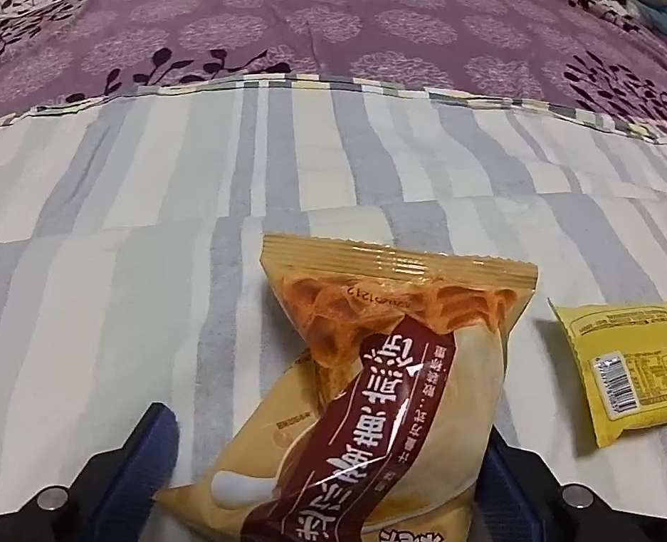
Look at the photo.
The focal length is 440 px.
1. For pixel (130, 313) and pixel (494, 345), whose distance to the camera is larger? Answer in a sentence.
I'd go with pixel (130, 313).
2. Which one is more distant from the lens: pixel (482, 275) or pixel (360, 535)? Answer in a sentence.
Pixel (482, 275) is more distant.
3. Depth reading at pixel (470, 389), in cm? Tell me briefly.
9 cm.
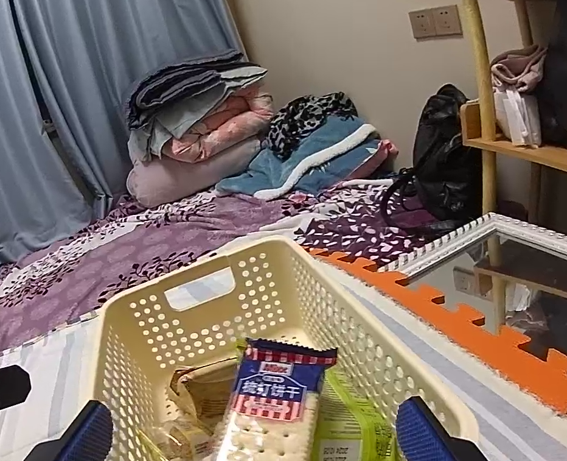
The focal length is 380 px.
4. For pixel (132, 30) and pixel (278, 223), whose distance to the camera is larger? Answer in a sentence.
I'd go with pixel (132, 30).
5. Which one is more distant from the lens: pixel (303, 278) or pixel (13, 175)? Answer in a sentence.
Pixel (13, 175) is more distant.
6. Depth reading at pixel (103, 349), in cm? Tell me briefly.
27 cm.
